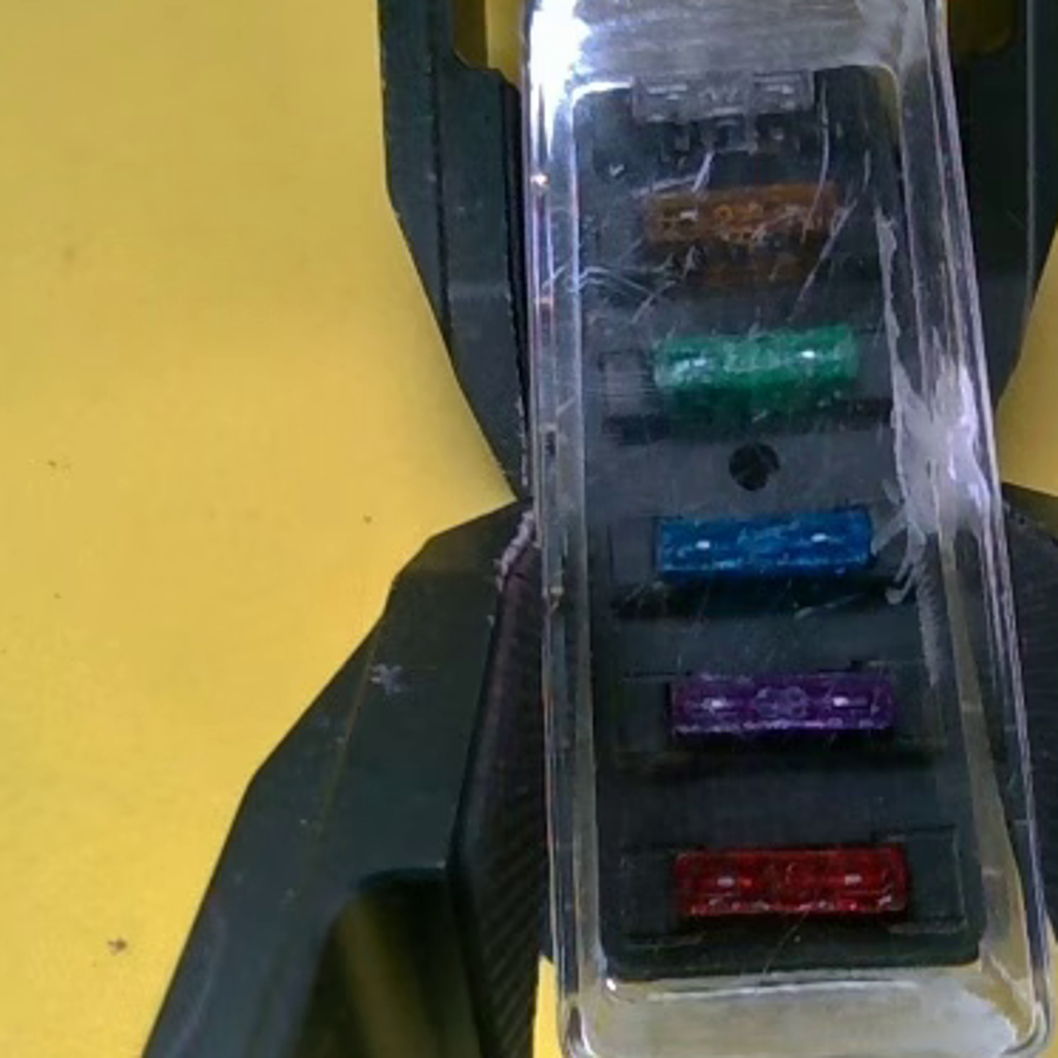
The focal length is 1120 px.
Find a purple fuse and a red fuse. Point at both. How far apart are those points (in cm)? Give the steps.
Purple fuse: at (710, 704), depth ≈ 9.1 cm
Red fuse: at (863, 880), depth ≈ 8.8 cm
Gap in the image plane ≈ 1.8 cm
Depth gap = 9.1 - 8.8 = 0.3 cm
Total distance = sqrt(gap in the image plane^2 + depth gap^2) = sqrt(1.8^2 + 0.3^2) = 1.8 cm
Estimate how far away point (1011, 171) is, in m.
0.121
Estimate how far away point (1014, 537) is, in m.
0.092
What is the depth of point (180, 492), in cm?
13.5
